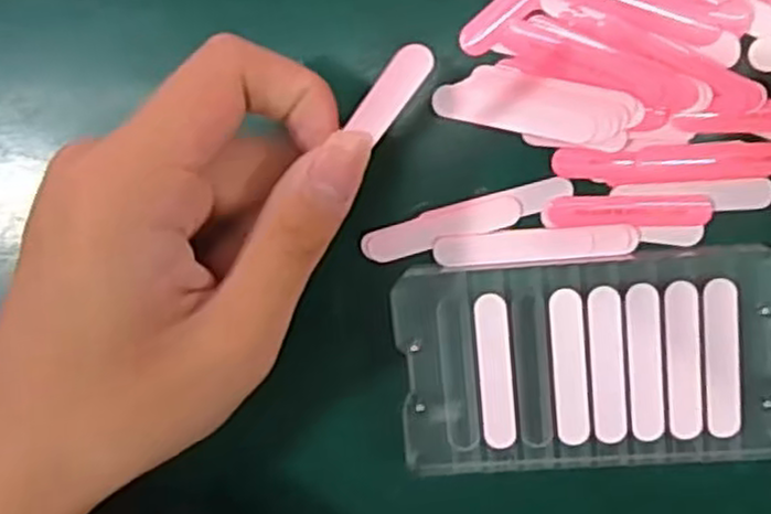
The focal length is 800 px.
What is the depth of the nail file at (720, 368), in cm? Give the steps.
Opposite edges: (720, 278), (724, 438)
True size ~ 5.0 cm
Size in the image = sqrt((724 - 720)**2 + (438 - 278)**2) = 160 px
Depth = focal length * true size / size in the image = 800 * 5.0 / 160 = 25.0 cm
